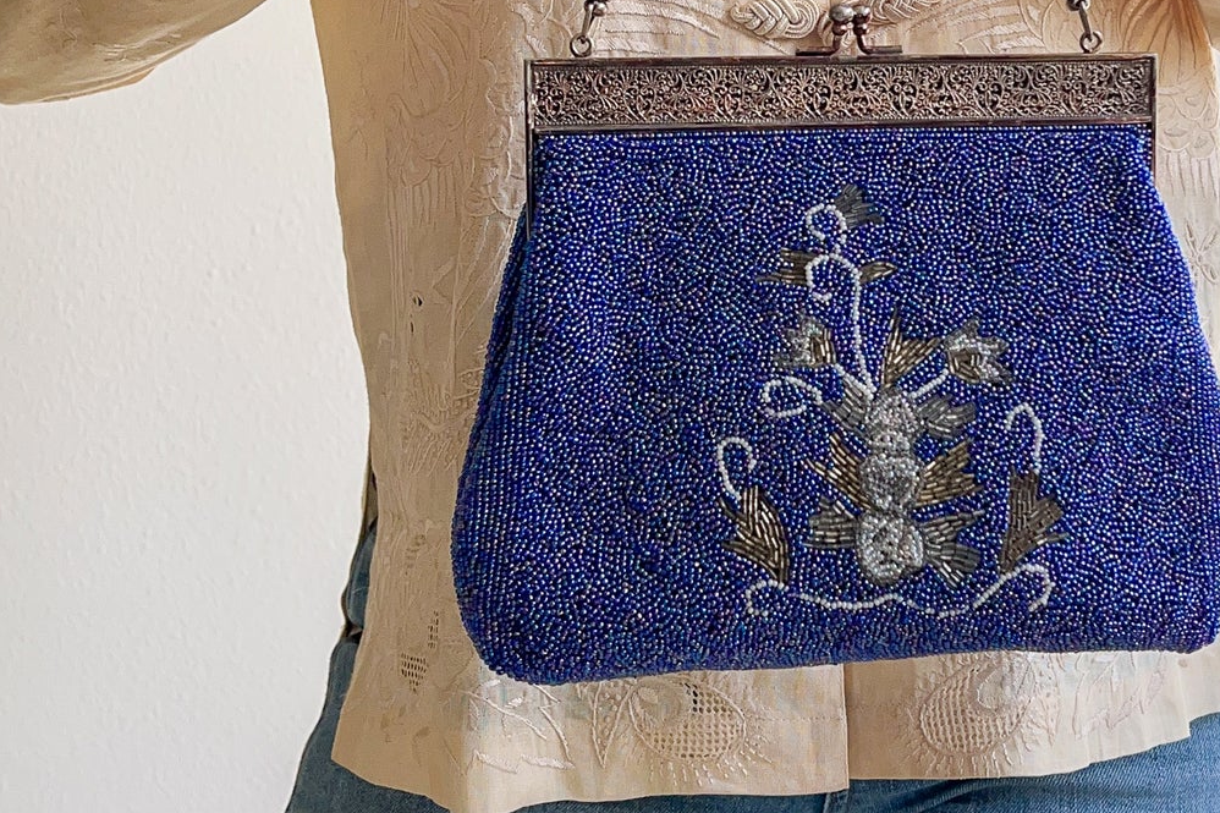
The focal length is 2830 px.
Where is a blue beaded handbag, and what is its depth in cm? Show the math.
Location: (841, 347)
Edge pixels: (461, 613), (1150, 126)
Span in pixels = √((1150 − 461)² + (613 − 126)²) = 844 px
Physical span ≈ 23.9 cm
Depth = focal length × physical span / span in pixels = 2830 × 23.9 / 844 = 80.1 cm
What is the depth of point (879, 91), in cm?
82.1
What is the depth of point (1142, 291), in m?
0.82
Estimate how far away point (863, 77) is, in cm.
82.0
